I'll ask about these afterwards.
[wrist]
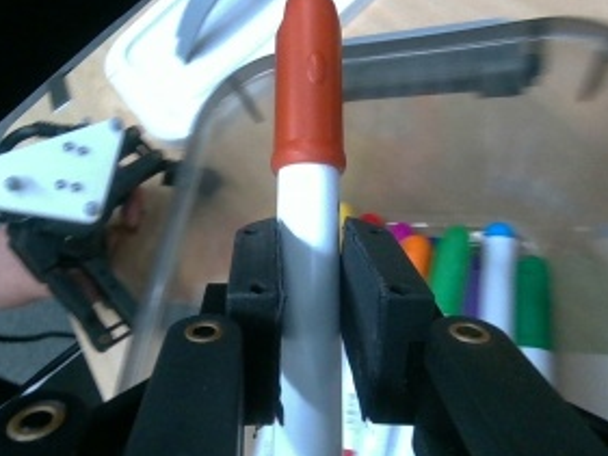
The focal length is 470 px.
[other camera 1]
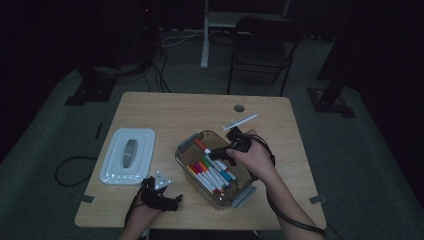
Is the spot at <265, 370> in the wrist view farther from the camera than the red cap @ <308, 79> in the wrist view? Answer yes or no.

no

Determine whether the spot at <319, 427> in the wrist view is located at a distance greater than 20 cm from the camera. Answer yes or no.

no

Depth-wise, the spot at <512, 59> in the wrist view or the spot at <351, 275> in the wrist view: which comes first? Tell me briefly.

Closer: the spot at <351, 275> in the wrist view

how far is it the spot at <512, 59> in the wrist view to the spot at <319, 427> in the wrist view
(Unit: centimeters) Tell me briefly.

Looks like 14.6 cm.

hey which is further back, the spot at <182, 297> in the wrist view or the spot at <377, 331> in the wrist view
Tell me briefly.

It's the spot at <182, 297> in the wrist view.

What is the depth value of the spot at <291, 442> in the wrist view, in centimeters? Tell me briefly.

Approximately 9.3 cm.

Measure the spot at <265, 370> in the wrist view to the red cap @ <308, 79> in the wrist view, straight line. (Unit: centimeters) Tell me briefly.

Straight line: 6.5 cm.

